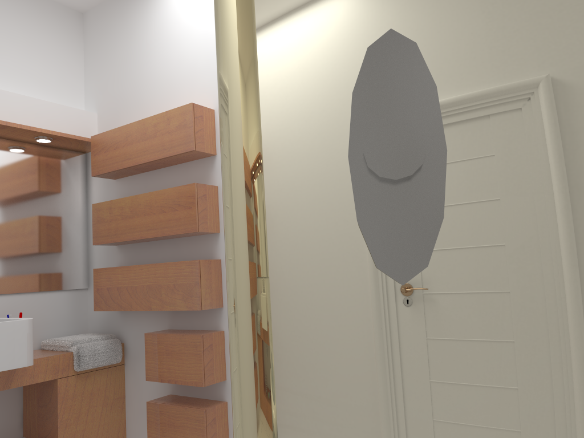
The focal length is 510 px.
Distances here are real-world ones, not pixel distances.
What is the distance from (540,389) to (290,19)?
7.5 inches

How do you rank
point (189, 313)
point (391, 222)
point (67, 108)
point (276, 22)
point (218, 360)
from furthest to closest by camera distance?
point (67, 108), point (189, 313), point (218, 360), point (276, 22), point (391, 222)

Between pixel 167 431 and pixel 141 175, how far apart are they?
143 centimetres

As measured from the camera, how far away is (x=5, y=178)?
2.89 meters

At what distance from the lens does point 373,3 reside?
23cm

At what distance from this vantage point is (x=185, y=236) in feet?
9.02

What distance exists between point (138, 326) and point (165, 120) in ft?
3.94

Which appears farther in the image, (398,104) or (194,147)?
(194,147)

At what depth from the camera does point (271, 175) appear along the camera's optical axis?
23 cm

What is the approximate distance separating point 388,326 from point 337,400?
1.5 inches

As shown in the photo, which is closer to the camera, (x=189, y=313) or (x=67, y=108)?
(x=189, y=313)

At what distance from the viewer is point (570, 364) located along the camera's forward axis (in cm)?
20

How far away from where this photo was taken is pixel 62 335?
3.08 metres

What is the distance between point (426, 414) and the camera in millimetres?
207

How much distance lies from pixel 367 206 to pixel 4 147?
320 cm

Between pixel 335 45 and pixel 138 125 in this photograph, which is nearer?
pixel 335 45

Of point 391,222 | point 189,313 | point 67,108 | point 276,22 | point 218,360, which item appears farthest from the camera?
point 67,108

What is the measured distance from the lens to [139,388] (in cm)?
291

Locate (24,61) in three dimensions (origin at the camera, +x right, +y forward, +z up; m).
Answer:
(-1.62, 3.07, 0.96)

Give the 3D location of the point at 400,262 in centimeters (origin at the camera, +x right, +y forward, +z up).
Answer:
(4, 21, -2)

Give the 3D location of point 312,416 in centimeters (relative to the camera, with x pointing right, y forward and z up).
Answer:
(1, 21, -8)

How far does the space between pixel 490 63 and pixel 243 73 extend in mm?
106

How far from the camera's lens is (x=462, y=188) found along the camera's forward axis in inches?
8.4
